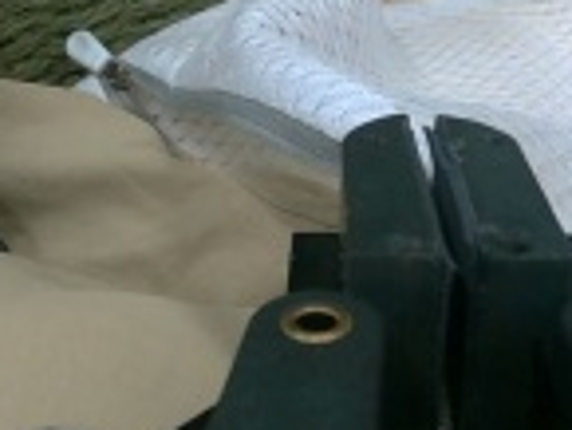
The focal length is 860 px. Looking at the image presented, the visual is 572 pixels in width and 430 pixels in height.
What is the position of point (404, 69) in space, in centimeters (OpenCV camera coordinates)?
(4.4, -5.5, 31.4)

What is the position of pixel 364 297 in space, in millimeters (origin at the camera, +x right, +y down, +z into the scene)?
(7, 7, 79)

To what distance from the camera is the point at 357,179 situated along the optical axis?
3.67 inches

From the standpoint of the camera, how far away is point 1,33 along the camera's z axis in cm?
27.2

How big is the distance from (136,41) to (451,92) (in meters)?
0.115

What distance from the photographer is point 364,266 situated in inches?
3.10

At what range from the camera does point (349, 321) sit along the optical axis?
2.86 inches

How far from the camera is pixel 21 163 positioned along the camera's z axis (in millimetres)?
230

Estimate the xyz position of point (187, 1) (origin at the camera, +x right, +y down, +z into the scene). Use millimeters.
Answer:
(-34, -75, 298)

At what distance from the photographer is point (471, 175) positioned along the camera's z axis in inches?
3.59

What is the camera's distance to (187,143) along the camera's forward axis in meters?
0.245

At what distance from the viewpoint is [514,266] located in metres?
0.076

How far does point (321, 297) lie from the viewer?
7.6 centimetres
